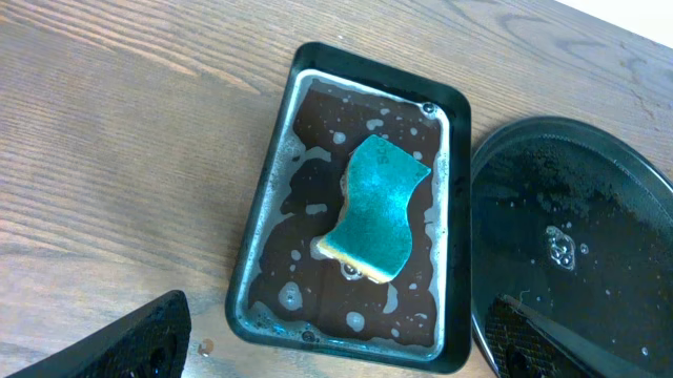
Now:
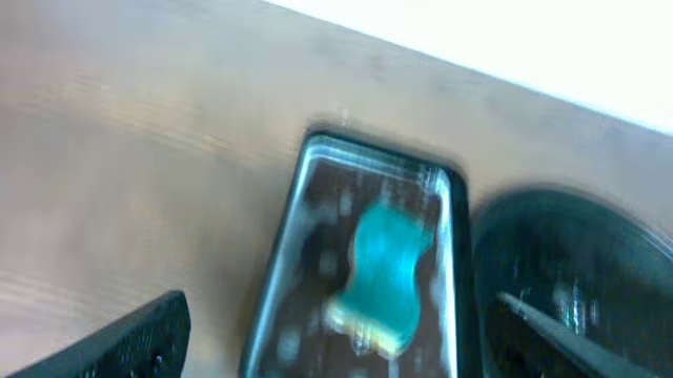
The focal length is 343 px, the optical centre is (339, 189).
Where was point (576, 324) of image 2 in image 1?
[566, 262]
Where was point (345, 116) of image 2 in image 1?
[340, 35]
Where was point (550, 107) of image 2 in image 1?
[568, 30]
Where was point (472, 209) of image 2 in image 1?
[473, 142]
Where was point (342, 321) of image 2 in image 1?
[333, 254]
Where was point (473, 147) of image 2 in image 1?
[479, 74]
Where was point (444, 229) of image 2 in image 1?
[442, 162]
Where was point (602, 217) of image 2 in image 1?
[606, 153]
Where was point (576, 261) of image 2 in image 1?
[574, 197]
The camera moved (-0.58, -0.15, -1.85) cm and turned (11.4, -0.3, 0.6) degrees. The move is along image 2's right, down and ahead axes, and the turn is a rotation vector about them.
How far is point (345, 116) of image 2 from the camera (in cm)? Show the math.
Match in image 1: (340, 35)
Lens distortion: small
With the camera's turn undone = (340, 35) rotated by (-11.4, 0.3, -0.6) degrees = (341, 111)
Parallax in y = 111 - 116 = -5 px, too small to triangulate
Depth by eye: about 44.3 cm
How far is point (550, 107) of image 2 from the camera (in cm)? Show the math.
Match in image 1: (568, 30)
Lens distortion: small
With the camera's turn undone = (568, 30) rotated by (-11.4, 0.3, -0.6) degrees = (554, 104)
Parallax in x = 554 - 550 = 4 px, too small to triangulate
Depth by eye: about 59.1 cm
